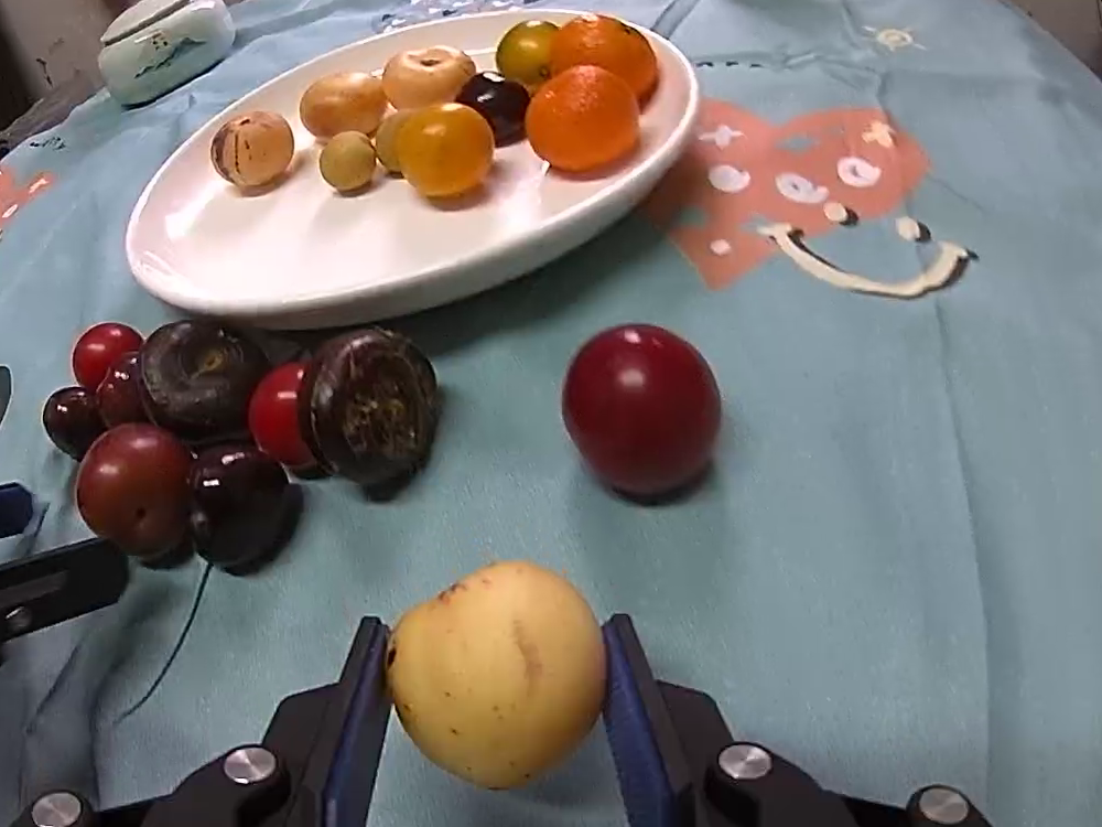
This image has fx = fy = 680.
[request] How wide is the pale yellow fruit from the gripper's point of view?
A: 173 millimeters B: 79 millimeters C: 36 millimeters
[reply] C: 36 millimeters
